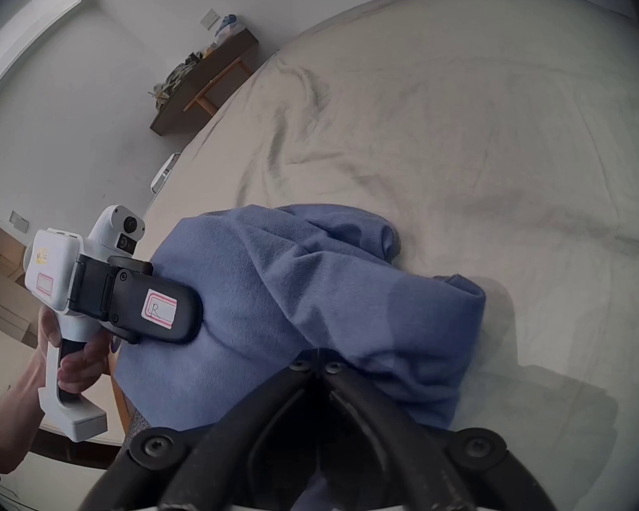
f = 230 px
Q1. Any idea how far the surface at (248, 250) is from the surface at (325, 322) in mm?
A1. Approx. 50mm

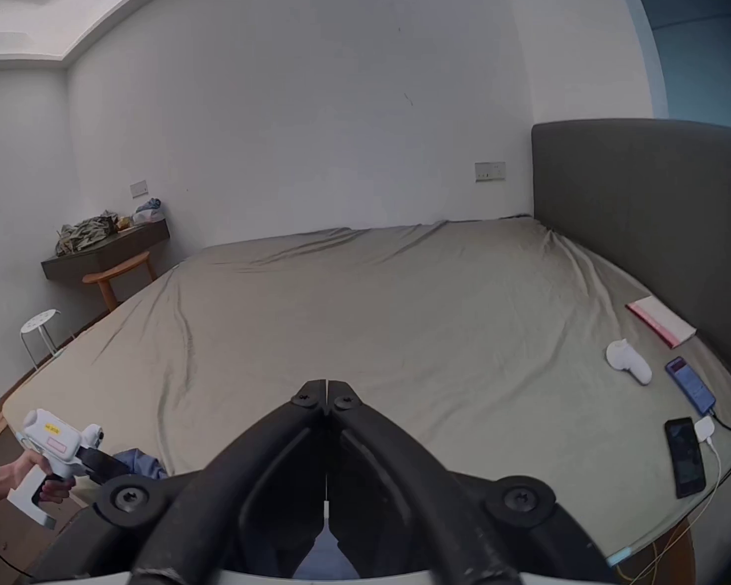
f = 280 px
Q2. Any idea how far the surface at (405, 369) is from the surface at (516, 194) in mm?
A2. Approx. 1279mm

